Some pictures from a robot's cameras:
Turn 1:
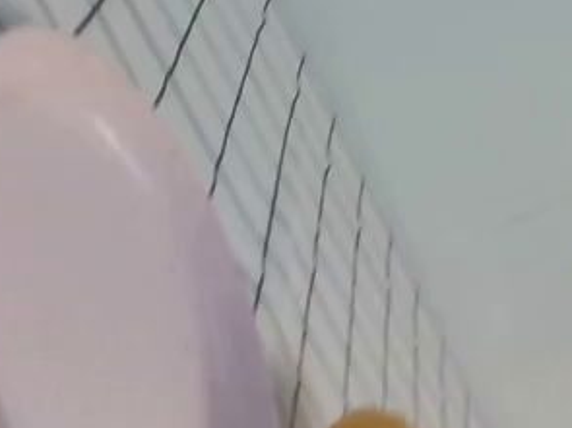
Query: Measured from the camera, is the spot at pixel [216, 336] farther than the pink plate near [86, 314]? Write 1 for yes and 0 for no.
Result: 1
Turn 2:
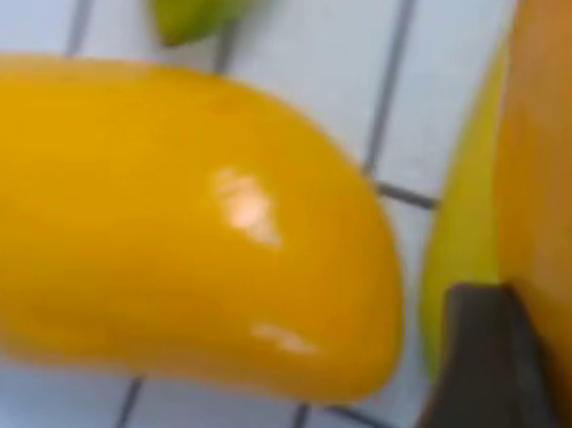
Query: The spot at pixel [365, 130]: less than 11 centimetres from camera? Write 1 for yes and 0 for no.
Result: 0
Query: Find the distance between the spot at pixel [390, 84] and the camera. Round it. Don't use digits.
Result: Twenty-three centimetres.
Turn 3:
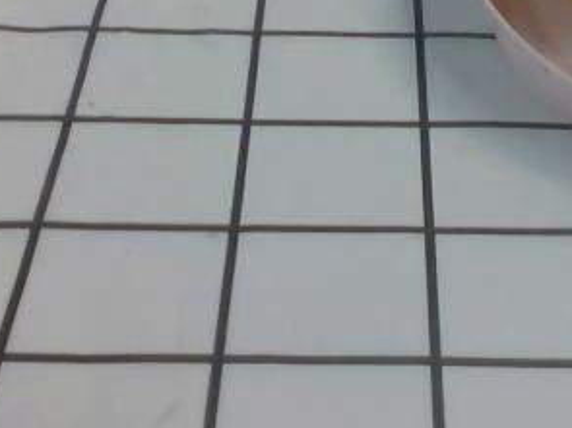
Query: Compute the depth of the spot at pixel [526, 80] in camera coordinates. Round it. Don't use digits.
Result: Thirty-two centimetres.
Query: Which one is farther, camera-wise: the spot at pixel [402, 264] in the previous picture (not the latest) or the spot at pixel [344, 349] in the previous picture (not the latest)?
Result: The spot at pixel [402, 264] in the previous picture (not the latest).
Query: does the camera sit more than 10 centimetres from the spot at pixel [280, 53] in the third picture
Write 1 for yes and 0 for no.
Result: 1
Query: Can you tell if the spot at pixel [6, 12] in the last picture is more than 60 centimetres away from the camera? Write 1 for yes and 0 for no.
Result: 0
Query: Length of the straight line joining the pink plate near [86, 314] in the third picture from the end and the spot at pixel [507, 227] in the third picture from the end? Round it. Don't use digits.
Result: Forty-nine centimetres.
